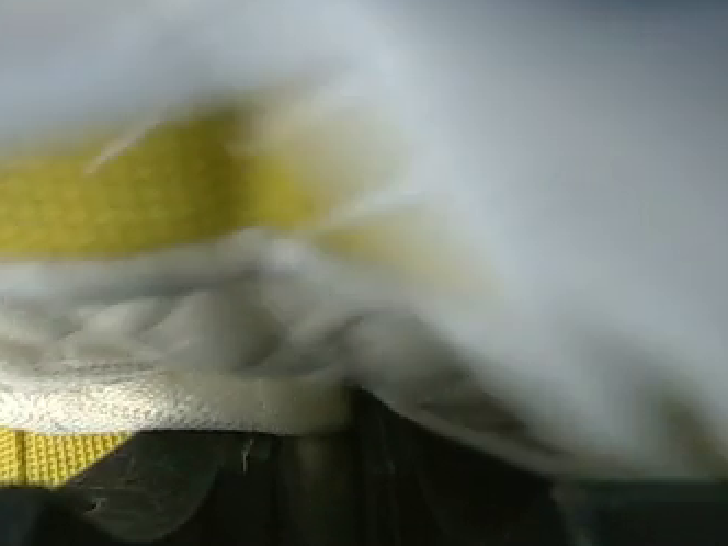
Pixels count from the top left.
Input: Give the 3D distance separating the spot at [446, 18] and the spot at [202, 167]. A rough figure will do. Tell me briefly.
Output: roughly 1 inch
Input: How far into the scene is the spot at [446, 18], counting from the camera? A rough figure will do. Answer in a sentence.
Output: It's about 3 inches away.
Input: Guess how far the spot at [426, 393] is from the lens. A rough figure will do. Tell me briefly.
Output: Around 4 inches.
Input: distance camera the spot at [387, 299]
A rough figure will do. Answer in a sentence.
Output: It's about 4 inches away.
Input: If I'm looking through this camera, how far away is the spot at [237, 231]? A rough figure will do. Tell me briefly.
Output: Close to 4 inches.
